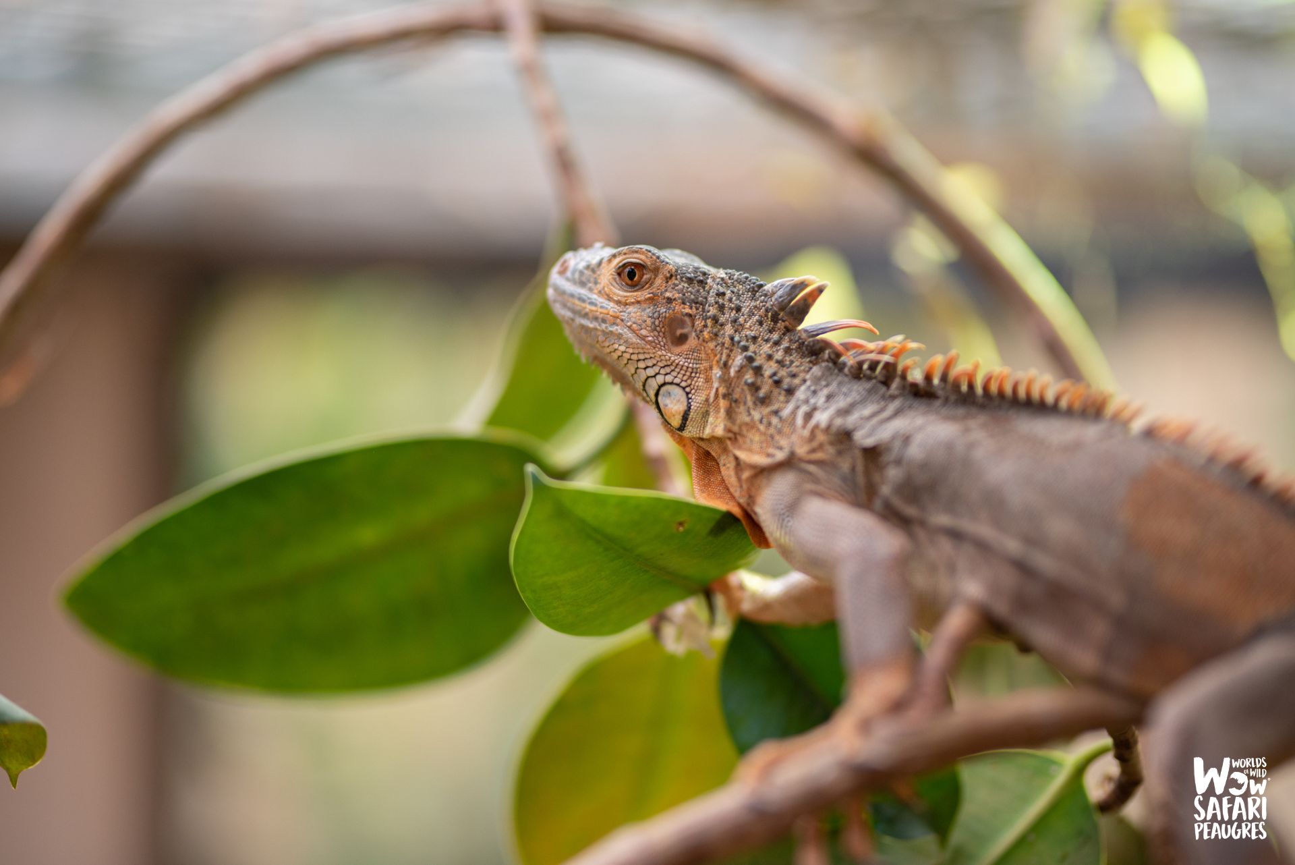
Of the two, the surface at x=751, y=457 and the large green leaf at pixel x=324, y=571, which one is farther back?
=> the large green leaf at pixel x=324, y=571
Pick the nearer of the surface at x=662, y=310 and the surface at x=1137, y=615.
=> The surface at x=1137, y=615 is nearer the lens.
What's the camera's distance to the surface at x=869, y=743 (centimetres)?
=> 32.8 cm from the camera.
